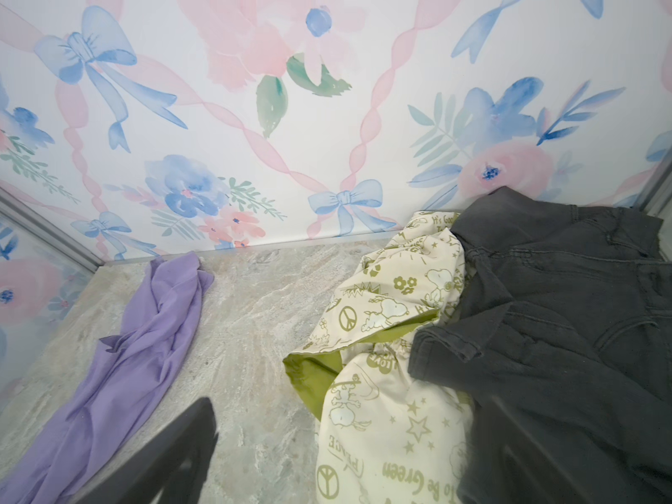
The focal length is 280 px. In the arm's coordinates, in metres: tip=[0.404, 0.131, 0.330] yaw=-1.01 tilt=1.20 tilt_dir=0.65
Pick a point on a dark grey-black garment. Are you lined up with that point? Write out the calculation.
Dark grey-black garment: pixel (579, 338)
Where the gripper would land if it went straight down: (405, 478)
Gap right in the image ≈ 0.206 m
Gap up in the image ≈ 0.110 m
Image right, in the arm's axes = (cos(yaw), sin(yaw)) = (cos(-1.01), sin(-1.01)) = (0.532, -0.847)
Image up, in the arm's axes = (-sin(yaw), cos(yaw)) = (0.847, 0.532)
Move = gap right × image right + gap up × image up = 0.206 × (0.532, -0.847) + 0.110 × (0.847, 0.532) = (0.203, -0.116) m
Target = tip + move = (0.404, 0.131) + (0.203, -0.116) = (0.607, 0.015) m
Distance to move = √(0.203² + (-0.116)²) = 0.234 m
Lined up (within 0.02 m)? 0.234 ≥ 0.02, so no
